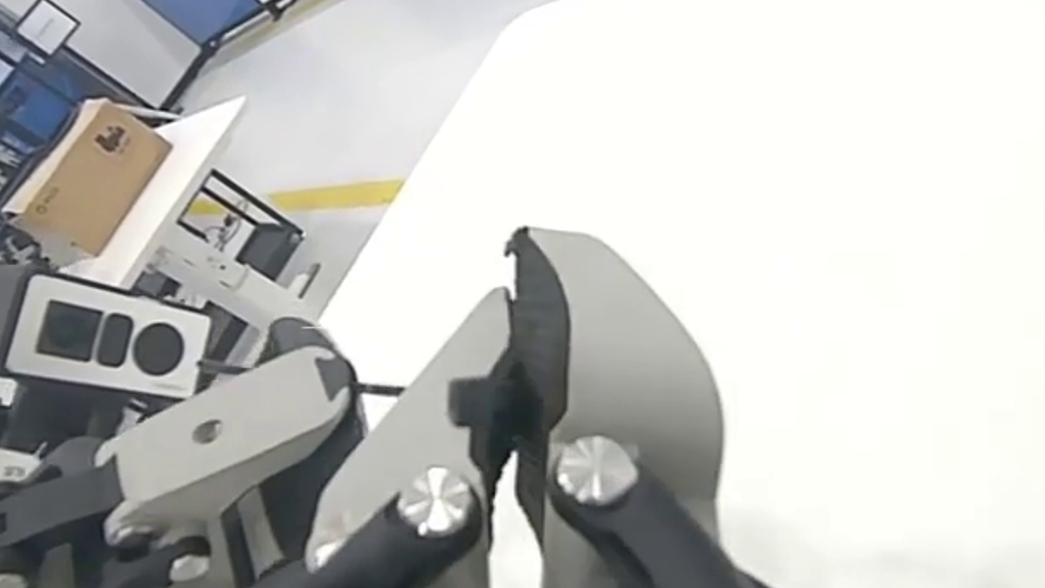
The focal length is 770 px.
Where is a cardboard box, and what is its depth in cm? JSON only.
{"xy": [88, 179], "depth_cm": 154.9}
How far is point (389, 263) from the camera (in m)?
0.594
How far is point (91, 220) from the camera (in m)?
1.546
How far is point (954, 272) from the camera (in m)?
0.284
